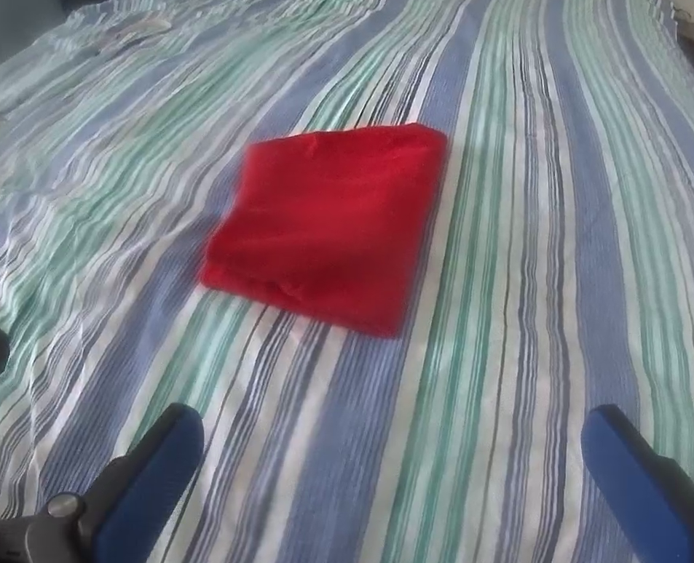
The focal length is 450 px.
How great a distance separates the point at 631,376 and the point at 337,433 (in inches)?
9.99

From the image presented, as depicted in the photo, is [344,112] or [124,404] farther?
[344,112]

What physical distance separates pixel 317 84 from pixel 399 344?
446 millimetres

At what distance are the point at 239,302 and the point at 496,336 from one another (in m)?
0.22

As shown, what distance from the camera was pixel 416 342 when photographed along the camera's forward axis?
35.8cm

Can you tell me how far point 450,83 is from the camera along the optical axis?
61.4 cm

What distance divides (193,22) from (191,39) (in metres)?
0.14

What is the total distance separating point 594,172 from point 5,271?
72.3 centimetres

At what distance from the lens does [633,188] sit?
1.503 feet

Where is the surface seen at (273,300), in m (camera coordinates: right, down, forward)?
(-0.063, 0.016, 0.381)

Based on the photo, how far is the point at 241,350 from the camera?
1.166 ft

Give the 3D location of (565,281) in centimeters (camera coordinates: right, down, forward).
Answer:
(20.8, 0.1, 39.1)

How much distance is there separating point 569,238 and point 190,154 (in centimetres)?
45.6

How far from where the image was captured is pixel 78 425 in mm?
311

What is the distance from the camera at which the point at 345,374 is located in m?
0.34

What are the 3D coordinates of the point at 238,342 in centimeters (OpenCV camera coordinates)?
(-9.0, 5.1, 36.1)

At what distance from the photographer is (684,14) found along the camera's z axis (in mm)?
1118

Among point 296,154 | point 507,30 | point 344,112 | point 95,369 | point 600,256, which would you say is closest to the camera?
point 95,369

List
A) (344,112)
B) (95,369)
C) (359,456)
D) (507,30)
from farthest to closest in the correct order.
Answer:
(507,30), (344,112), (95,369), (359,456)

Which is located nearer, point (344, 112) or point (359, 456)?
point (359, 456)

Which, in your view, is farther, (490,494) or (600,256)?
(600,256)

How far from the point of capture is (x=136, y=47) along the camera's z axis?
0.80 meters

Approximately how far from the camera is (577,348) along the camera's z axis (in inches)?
13.66
